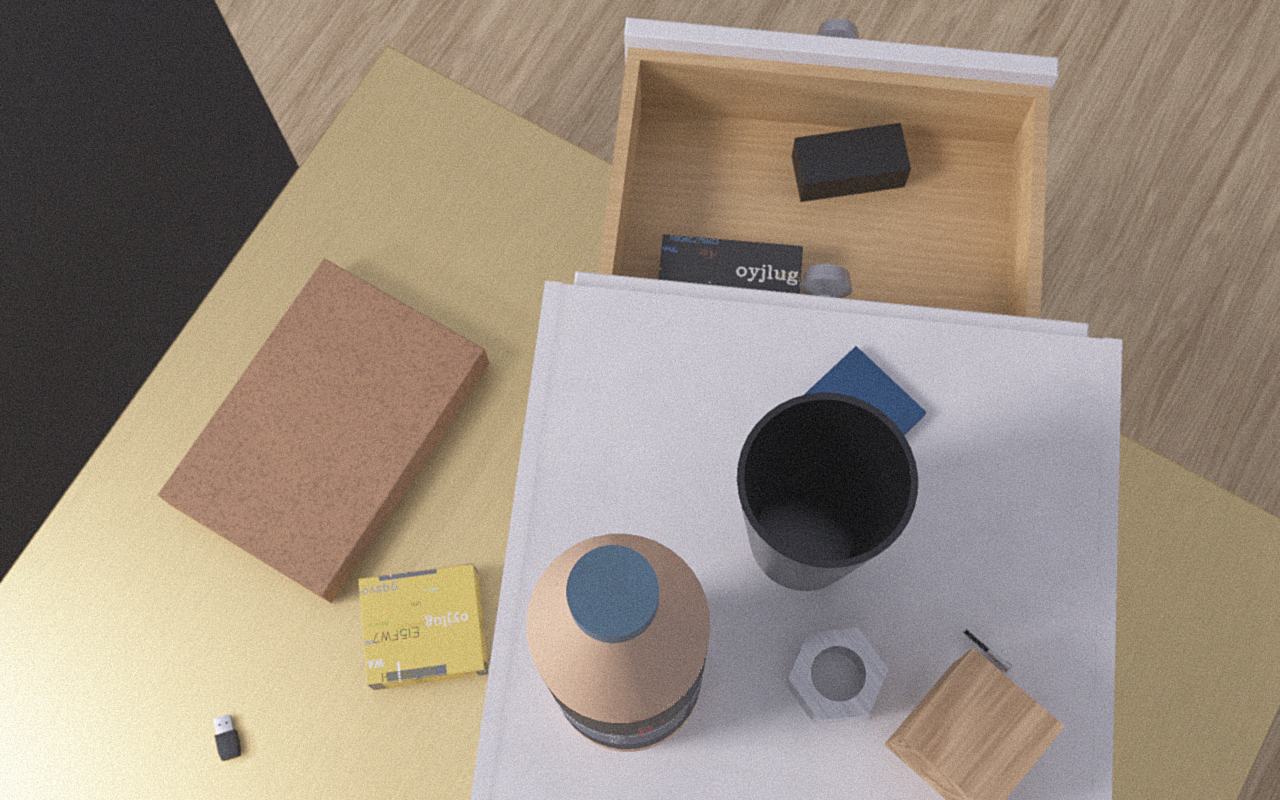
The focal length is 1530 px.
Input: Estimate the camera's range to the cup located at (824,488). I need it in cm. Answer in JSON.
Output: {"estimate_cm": 71}
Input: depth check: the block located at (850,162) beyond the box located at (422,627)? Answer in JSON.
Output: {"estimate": false}
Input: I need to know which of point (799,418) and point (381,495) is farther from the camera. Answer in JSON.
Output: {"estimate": "point (381,495)"}
